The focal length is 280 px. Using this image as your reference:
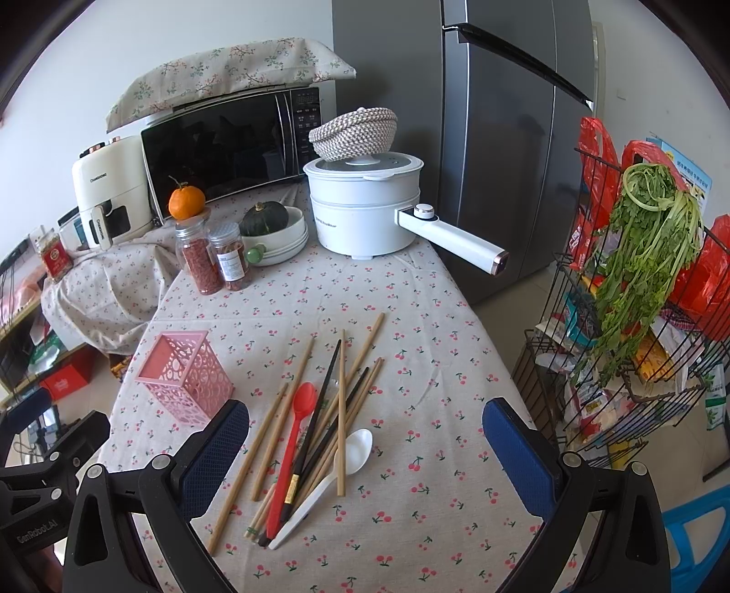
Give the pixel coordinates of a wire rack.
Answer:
[639,365]

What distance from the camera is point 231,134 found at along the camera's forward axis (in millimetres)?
491

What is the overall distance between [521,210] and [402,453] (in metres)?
0.76

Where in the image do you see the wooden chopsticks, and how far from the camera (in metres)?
(276,438), 0.282 metres

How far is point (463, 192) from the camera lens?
54.4 centimetres

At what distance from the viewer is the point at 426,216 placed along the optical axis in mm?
439

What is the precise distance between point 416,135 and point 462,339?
511 mm

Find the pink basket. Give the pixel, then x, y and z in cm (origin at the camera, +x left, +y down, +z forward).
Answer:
[185,374], at (17.6, 5.2, 22.9)

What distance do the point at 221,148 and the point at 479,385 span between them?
70.2 cm

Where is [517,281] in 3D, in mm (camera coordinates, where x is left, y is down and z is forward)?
(-583, -153, 976)

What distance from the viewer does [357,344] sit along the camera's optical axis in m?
0.39

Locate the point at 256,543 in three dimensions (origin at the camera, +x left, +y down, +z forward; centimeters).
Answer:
(10.7, 21.5, 19.2)

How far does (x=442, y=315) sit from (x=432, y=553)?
331 mm

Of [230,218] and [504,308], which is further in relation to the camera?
[504,308]

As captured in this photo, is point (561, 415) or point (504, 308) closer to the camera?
point (561, 415)

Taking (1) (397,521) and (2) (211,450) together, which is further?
(1) (397,521)

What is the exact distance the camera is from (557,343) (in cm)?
41.8

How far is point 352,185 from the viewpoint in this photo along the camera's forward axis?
0.43m

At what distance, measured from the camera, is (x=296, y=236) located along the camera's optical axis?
53.1 centimetres

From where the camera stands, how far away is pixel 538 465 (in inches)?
2.43
